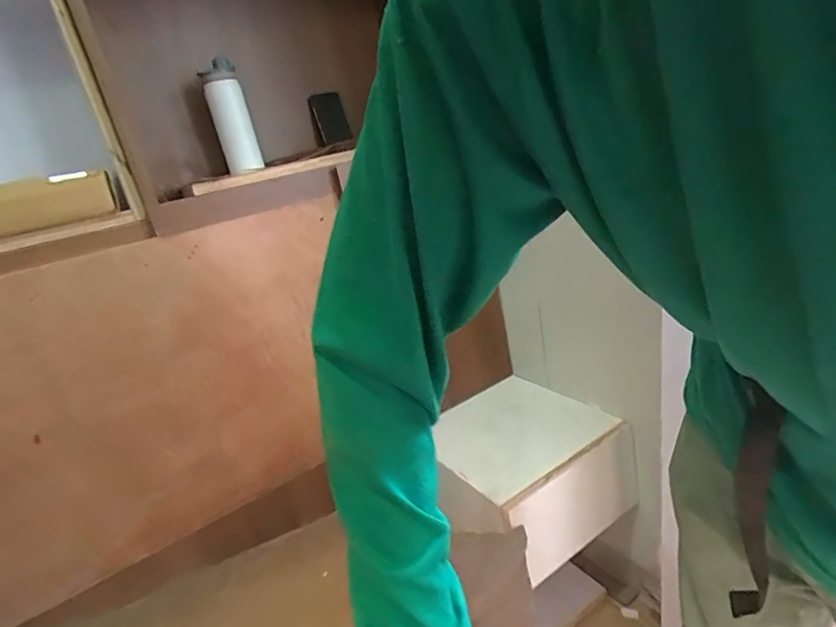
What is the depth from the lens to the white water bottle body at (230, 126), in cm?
99.5
